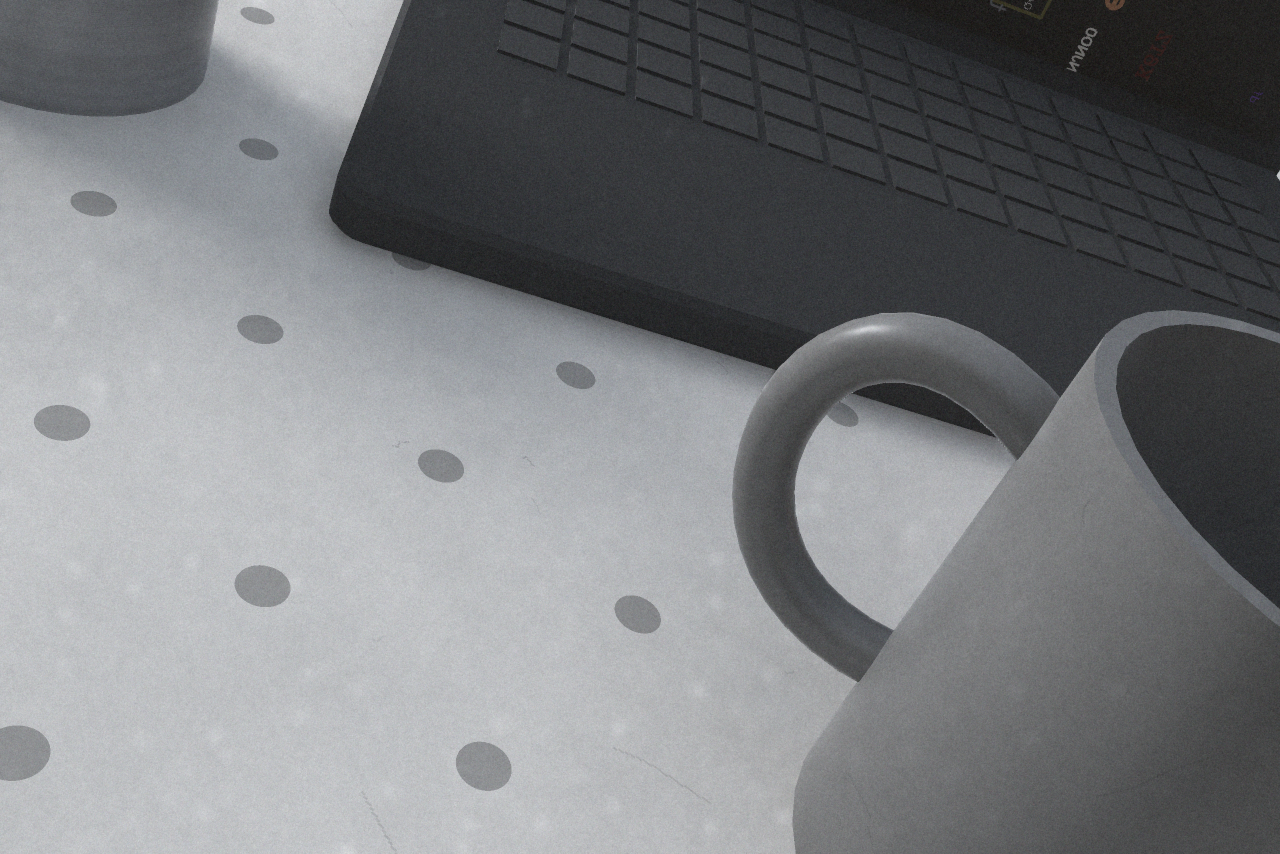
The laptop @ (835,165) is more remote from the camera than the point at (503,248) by 3.3 in.
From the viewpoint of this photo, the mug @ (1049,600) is 6.4 in away.
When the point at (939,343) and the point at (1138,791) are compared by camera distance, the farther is the point at (939,343).
